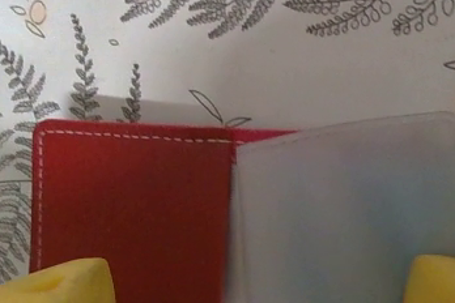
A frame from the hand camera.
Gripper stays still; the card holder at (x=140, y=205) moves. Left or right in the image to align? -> right
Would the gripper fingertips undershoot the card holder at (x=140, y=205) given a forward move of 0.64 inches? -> yes
